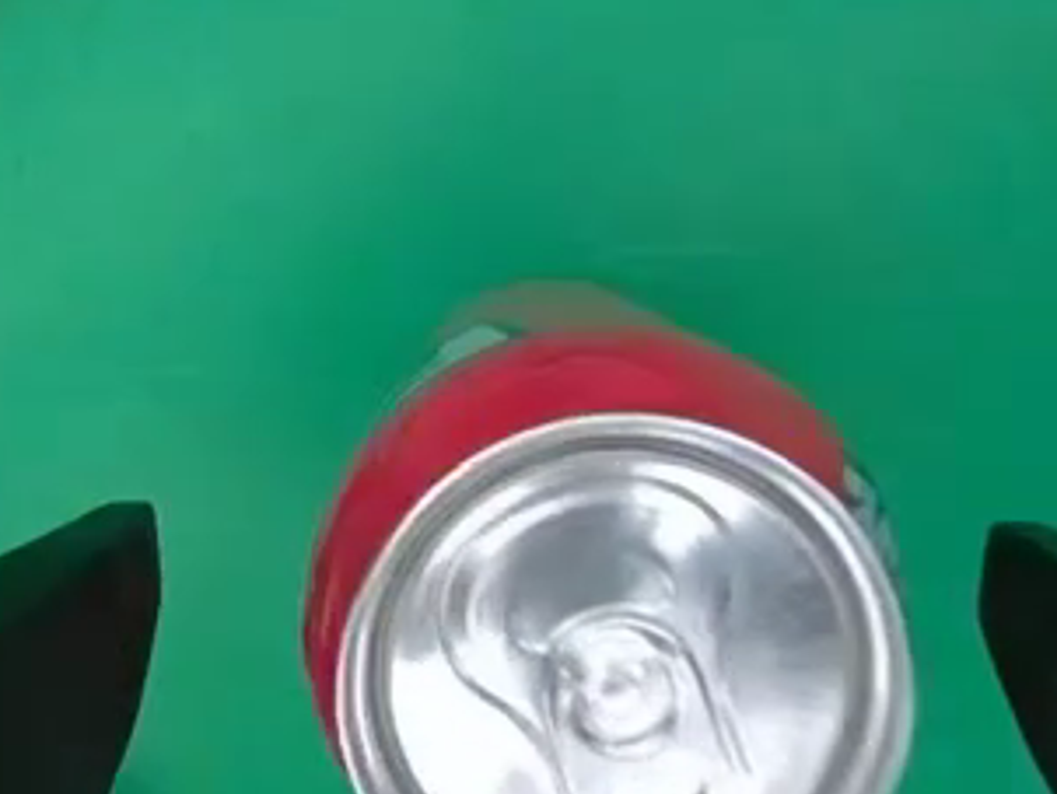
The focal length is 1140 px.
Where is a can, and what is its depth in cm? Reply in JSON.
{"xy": [610, 652], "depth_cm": 11.0}
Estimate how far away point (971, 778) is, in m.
0.24
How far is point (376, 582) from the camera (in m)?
0.11
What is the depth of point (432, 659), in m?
0.11
